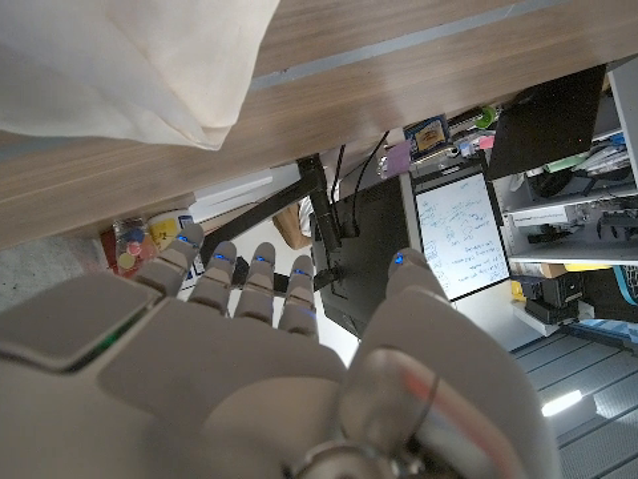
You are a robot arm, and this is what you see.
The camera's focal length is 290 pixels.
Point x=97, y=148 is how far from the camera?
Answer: 0.251 m.
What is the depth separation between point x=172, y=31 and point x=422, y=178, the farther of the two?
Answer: 2.128 m.
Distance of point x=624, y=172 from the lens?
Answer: 1.687 m.
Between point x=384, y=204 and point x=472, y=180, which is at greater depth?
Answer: Point x=472, y=180.
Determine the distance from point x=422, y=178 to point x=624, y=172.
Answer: 1.078 m.
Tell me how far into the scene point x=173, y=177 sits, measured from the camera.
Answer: 0.389 m.
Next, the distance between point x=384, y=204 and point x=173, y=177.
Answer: 0.383 m.
